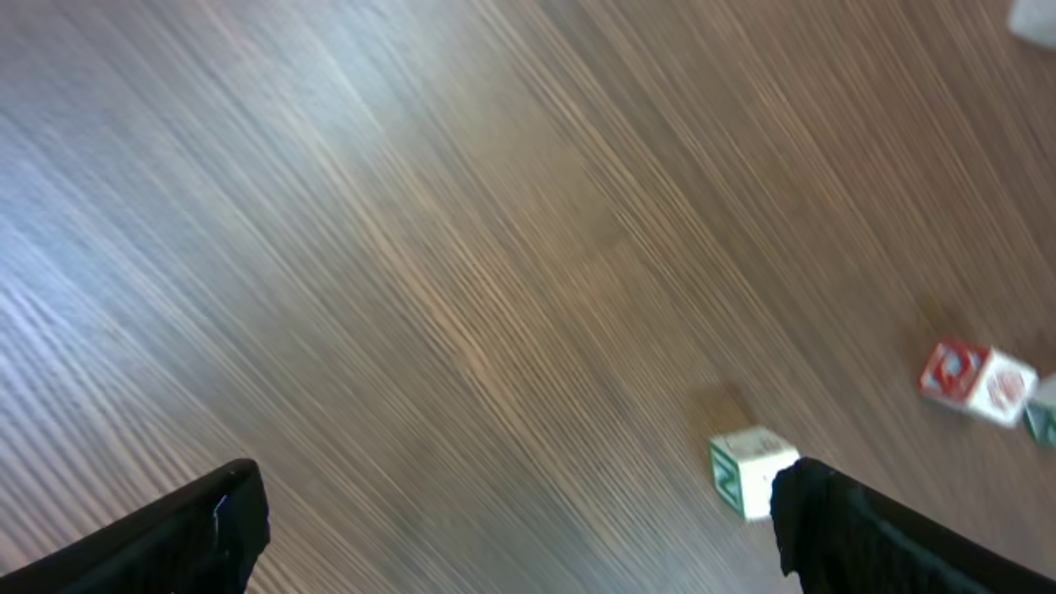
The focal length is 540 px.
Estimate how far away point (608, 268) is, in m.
0.252
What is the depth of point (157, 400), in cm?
22.9
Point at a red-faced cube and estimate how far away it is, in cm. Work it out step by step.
Location: (967, 378)
Edge pixels: (967, 413), (991, 347)
Size in pixels = √((991 - 967)² + (413 - 347)²) = 70 px
Real size ≈ 3.4 cm
Depth = focal length · real size / size in pixels = 540 · 3.4 / 70 = 26.2 cm
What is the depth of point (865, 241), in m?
0.272
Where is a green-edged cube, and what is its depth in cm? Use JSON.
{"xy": [751, 467], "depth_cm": 24.4}
